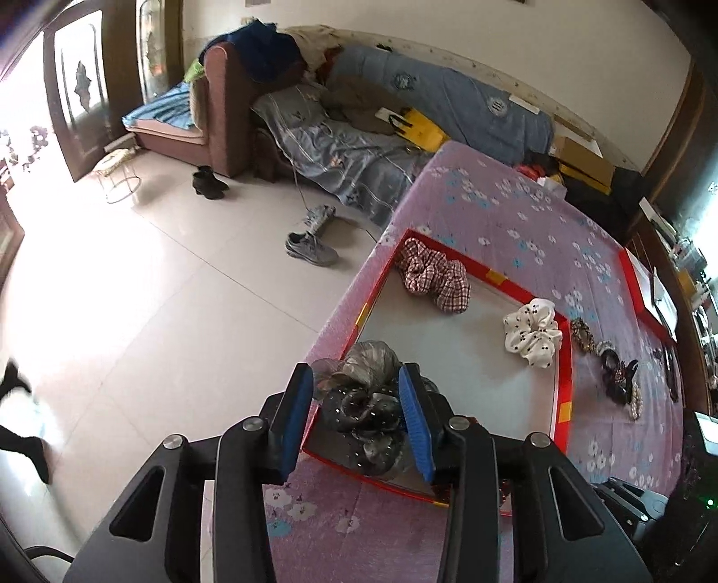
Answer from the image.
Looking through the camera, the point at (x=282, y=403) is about 9.1 cm away.
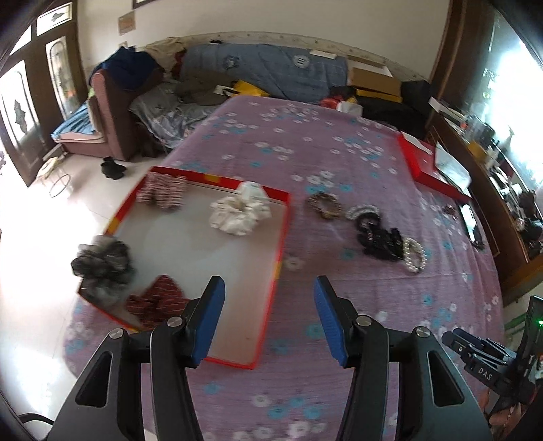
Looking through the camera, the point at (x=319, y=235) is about 32.9 cm away.
